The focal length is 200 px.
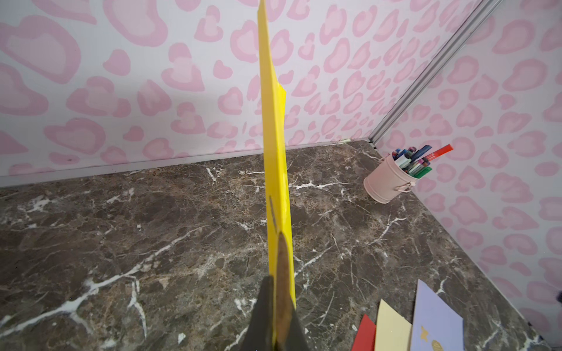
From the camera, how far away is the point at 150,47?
10.99 inches

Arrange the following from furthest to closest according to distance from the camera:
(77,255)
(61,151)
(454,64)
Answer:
(454,64) → (61,151) → (77,255)

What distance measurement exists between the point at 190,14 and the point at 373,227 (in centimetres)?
55.5

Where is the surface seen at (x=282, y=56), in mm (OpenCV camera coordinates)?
(16, -218, 386)

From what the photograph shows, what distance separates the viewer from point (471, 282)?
0.508 metres

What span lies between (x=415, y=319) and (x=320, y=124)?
1.617 feet

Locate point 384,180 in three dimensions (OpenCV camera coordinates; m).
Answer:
(0.300, 0.013, 0.536)

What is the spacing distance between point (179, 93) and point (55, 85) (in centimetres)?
15.2

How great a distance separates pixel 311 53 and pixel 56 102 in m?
0.433

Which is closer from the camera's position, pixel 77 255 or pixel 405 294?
pixel 77 255

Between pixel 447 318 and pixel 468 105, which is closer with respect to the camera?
pixel 447 318

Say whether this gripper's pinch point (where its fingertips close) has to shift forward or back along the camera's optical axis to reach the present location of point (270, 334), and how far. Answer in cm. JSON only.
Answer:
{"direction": "back", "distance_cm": 3.2}

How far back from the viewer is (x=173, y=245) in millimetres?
327

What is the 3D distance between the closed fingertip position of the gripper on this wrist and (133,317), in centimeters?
28.0

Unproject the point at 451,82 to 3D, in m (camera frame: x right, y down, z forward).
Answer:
(0.549, -0.268, 0.608)

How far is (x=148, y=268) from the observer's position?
297mm

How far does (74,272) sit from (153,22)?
33.4 cm

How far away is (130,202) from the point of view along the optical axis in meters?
0.345

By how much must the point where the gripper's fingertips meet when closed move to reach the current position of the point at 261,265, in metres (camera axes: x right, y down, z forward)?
(-0.024, 0.104, 0.262)

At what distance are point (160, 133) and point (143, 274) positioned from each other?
234mm

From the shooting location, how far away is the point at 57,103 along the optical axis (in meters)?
0.276

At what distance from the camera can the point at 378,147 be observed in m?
0.835

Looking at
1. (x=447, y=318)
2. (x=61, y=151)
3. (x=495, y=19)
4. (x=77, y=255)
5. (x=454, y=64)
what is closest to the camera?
(x=77, y=255)

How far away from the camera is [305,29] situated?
367mm

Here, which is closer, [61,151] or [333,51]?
[61,151]

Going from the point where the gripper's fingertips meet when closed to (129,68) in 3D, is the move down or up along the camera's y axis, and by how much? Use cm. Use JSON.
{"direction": "up", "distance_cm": 19.6}

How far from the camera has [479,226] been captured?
60.9 centimetres
